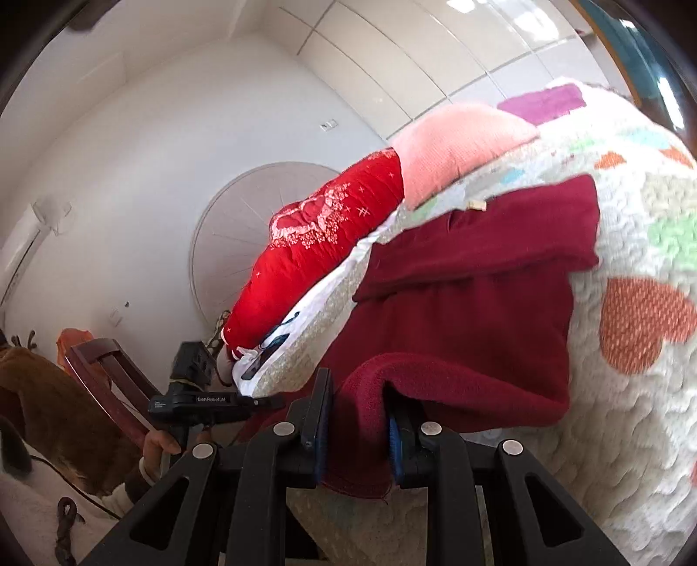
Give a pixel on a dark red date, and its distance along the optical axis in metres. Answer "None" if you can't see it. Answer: None
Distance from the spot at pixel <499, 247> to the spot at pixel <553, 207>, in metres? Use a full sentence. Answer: The Euclidean distance from the spot at pixel <553, 207> to the spot at pixel <499, 247> measures 0.088 meters.
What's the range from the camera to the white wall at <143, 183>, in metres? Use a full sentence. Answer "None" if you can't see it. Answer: The white wall at <143, 183> lies at roughly 1.192 meters from the camera.
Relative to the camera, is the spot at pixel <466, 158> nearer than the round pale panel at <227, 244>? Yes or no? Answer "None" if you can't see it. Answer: yes
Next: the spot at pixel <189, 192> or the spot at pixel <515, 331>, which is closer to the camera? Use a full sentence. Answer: From the camera's viewpoint, the closer of the spot at pixel <189, 192> and the spot at pixel <515, 331> is the spot at pixel <515, 331>.
